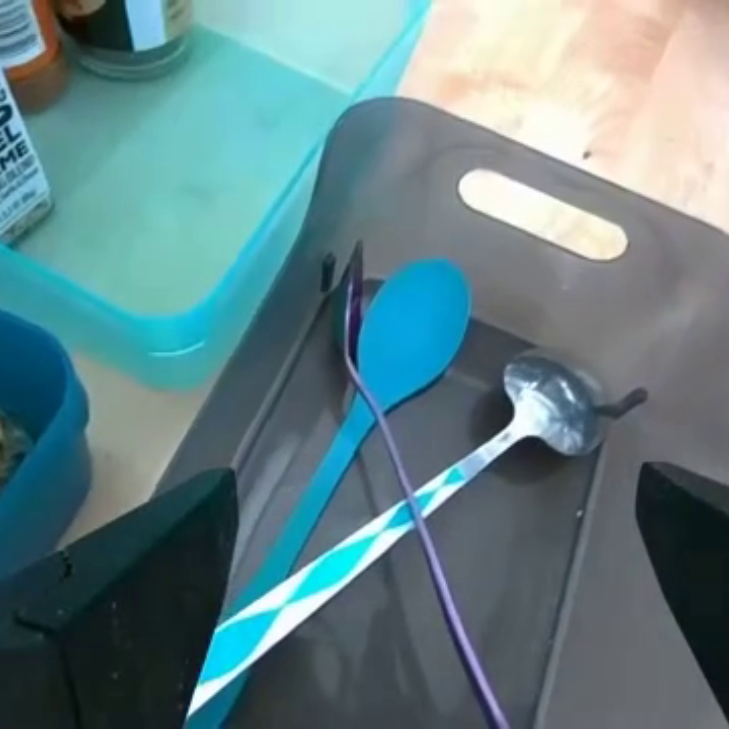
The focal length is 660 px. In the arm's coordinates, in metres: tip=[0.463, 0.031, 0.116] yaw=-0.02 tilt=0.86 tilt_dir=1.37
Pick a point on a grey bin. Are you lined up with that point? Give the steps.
Grey bin: at (655, 304)
Spot straight below the gripper: (349, 580)
Error right in the image ≈ 0.095 m
Error up in the image ≈ 0.085 m
Image right, in the arm's axes = (cos(yaw), sin(yaw)) = (cos(-0.02), sin(-0.02)) = (1.000, -0.020)
Image up, in the arm's axes = (-sin(yaw), cos(yaw)) = (0.020, 1.000)
Move = error right × image right + error up × image up = 0.095 × (1.000, -0.020) + 0.085 × (0.020, 1.000) = (0.097, 0.083) m
Target = tip + move = (0.463, 0.031) + (0.097, 0.083) = (0.560, 0.114) m
Distance to move = √(0.097² + 0.083²) = 0.128 m
Lined up (within 0.02 m)? 0.128 ≥ 0.02, so no
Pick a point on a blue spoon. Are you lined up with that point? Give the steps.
Blue spoon: at (397, 333)
Spot straight below the gripper: (349, 580)
Error right in the image ≈ 0.019 m
Error up in the image ≈ 0.091 m
Image right, in the arm's axes = (cos(yaw), sin(yaw)) = (cos(-0.02), sin(-0.02)) = (1.000, -0.020)
Image up, in the arm's axes = (-sin(yaw), cos(yaw)) = (0.020, 1.000)
Move = error right × image right + error up × image up = 0.019 × (1.000, -0.020) + 0.091 × (0.020, 1.000) = (0.021, 0.091) m
Target = tip + move = (0.463, 0.031) + (0.021, 0.091) = (0.484, 0.122) m
Distance to move = √(0.021² + 0.091²) = 0.093 m
Lined up (within 0.02 m)? 0.093 ≥ 0.02, so no
